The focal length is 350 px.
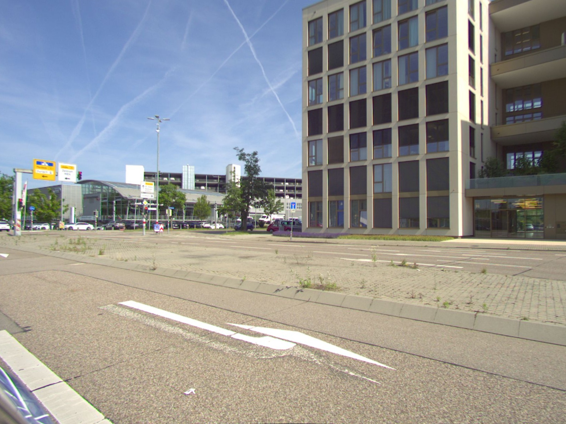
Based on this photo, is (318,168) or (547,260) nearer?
(547,260)

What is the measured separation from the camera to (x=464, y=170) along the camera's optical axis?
32912 mm

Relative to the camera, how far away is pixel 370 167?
36.7 meters

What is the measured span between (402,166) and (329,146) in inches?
344

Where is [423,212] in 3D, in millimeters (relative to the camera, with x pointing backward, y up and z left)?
(-33221, -78, -13456)

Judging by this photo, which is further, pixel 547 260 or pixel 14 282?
pixel 547 260

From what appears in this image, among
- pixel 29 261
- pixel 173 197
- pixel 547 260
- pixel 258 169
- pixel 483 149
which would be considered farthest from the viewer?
pixel 173 197

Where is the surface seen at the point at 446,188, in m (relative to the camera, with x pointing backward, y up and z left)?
(-32.28, 2.09, -15.15)

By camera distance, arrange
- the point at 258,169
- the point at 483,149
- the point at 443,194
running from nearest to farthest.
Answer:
the point at 443,194
the point at 483,149
the point at 258,169

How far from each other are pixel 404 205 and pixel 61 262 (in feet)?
96.8

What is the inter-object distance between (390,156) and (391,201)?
451 cm

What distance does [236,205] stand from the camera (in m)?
47.5

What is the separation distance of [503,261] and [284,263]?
7.92m

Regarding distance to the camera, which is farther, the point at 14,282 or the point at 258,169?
the point at 258,169

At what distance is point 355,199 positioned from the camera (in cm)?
3766

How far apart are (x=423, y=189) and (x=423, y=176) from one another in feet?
3.92

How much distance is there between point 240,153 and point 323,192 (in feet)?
52.4

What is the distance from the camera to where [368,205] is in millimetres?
36621

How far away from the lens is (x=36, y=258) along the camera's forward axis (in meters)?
14.6

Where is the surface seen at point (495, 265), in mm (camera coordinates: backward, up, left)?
(-11078, -1651, -6774)

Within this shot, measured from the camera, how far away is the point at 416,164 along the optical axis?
3400 cm

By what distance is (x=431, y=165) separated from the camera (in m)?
33.1

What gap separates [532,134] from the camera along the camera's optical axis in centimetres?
3749
